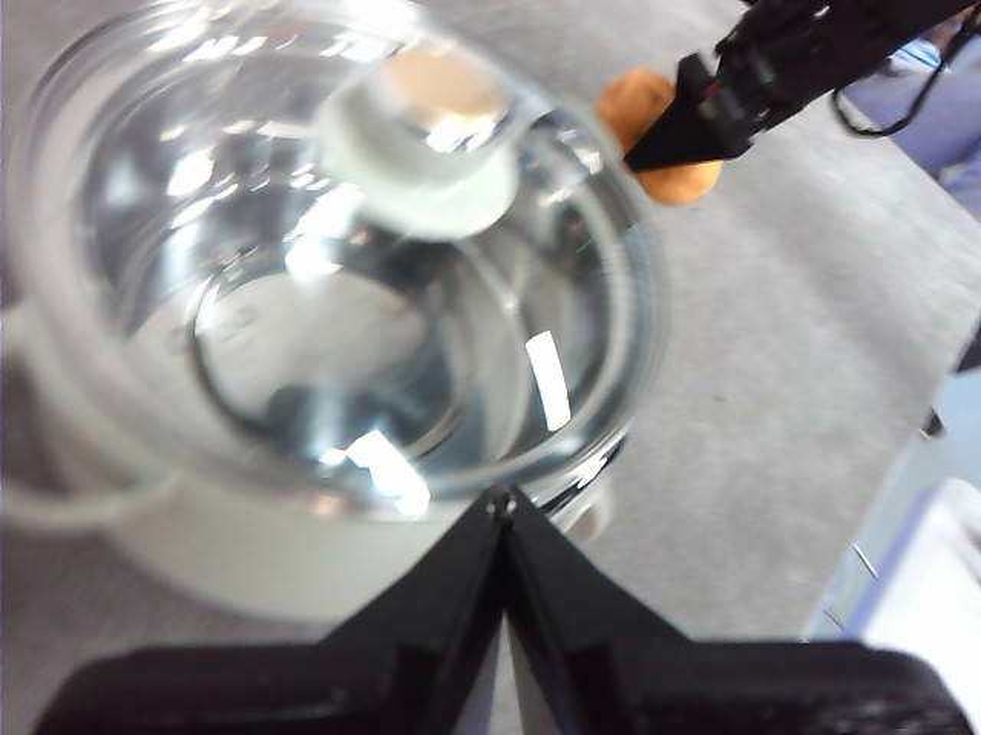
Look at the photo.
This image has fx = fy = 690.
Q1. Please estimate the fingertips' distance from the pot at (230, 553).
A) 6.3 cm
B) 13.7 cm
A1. B) 13.7 cm

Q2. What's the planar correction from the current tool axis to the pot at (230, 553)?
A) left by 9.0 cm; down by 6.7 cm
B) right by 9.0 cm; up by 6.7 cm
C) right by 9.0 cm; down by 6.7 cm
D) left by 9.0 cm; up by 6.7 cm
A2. A) left by 9.0 cm; down by 6.7 cm

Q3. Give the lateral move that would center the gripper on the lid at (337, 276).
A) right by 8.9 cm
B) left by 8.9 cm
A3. B) left by 8.9 cm

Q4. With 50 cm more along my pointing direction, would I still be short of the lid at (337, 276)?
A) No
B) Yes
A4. A) No

